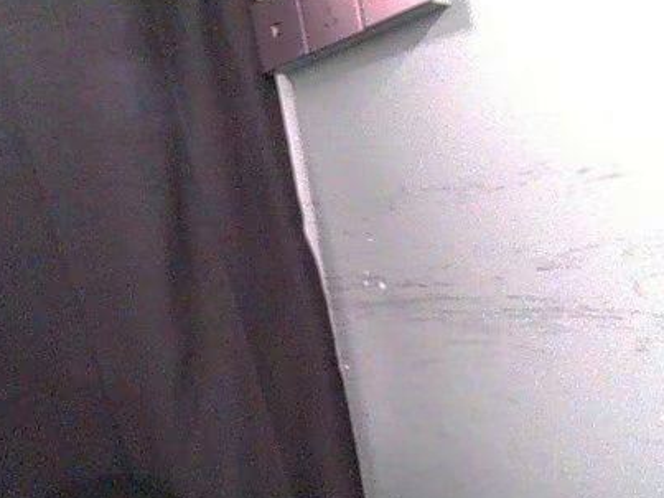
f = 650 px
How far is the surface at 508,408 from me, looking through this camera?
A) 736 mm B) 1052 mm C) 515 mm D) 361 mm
A) 736 mm
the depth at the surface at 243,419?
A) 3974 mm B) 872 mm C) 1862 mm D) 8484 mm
B) 872 mm
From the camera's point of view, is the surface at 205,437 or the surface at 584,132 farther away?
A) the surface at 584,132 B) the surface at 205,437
B) the surface at 205,437
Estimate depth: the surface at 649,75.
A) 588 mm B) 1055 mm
A) 588 mm
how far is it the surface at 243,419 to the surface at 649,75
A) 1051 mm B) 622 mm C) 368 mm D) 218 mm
B) 622 mm
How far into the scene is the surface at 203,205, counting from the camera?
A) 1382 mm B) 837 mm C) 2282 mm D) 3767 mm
B) 837 mm
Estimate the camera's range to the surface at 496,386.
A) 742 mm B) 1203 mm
A) 742 mm
